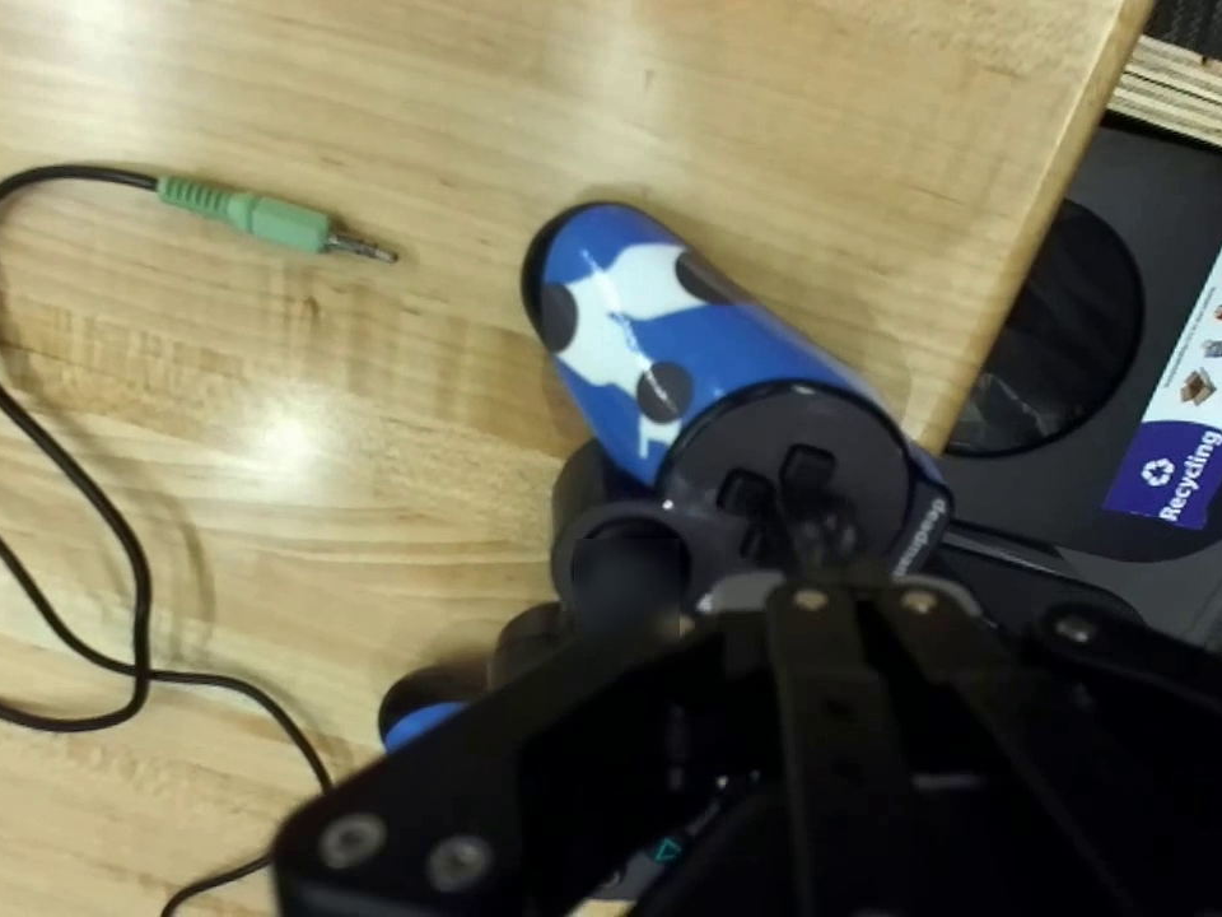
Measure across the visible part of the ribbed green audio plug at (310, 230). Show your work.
Actual size ≈ 5.1 cm
Edge pixels: (158, 188), (397, 255)
Size in pixels = √((397 − 158)² + (255 − 188)²) = 248 px
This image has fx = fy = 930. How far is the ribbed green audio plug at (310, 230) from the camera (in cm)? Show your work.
Depth = focal length × actual size / size in pixels = 930 × 5.1 / 248 = 19.1 cm
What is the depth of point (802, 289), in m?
0.198
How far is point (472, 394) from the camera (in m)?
0.216
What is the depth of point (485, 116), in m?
0.191
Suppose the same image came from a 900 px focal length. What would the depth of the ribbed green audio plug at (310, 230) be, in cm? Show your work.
Depth = focal length × actual size / size in pixels = 900 × 5.1 / 248 = 18.5 cm
